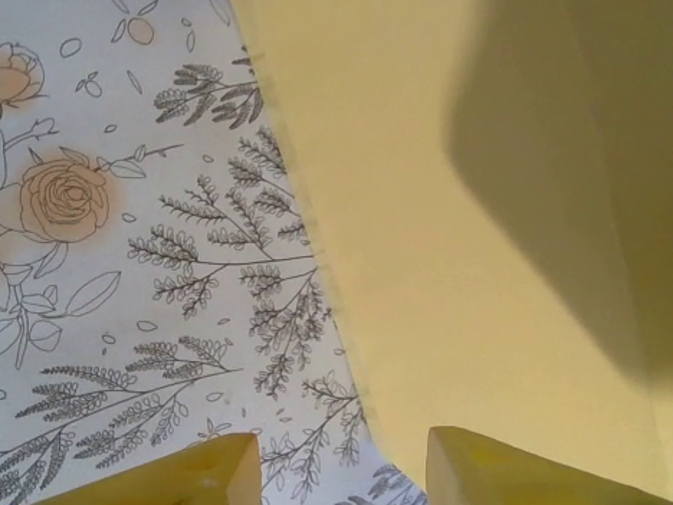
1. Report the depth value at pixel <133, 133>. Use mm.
190
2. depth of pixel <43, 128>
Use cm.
17.1
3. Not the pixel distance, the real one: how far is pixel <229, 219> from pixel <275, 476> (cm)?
10.2
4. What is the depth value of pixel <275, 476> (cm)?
21.9
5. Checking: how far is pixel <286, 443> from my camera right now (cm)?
22.3
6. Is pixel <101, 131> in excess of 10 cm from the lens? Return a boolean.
True
